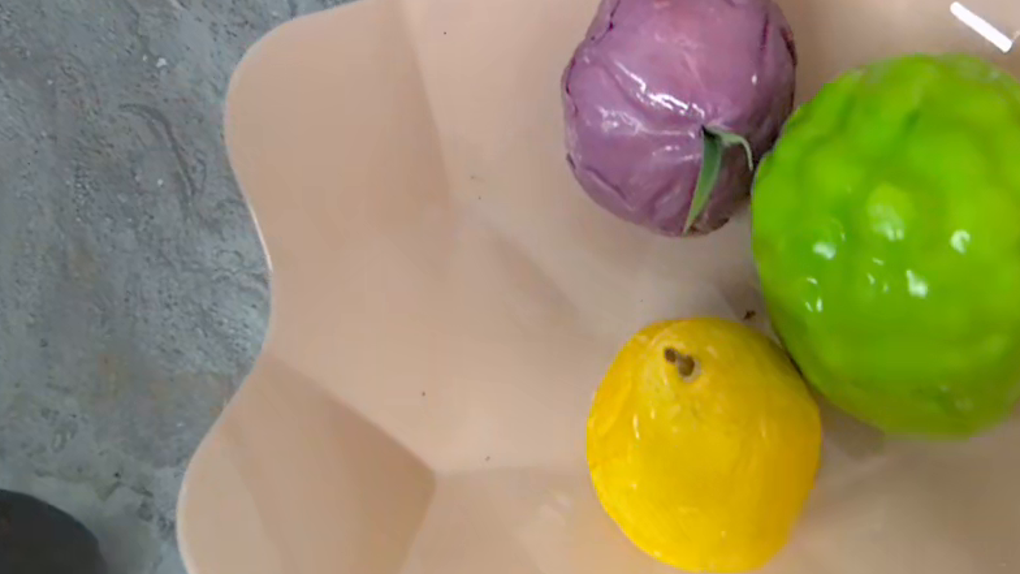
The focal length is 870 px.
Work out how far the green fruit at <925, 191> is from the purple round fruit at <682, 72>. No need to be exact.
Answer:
Around 6 cm
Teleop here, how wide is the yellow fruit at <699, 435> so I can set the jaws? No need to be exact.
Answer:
Around 5 cm
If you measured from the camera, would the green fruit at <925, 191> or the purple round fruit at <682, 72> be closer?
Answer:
The green fruit
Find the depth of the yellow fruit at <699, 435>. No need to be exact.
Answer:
Around 17 cm
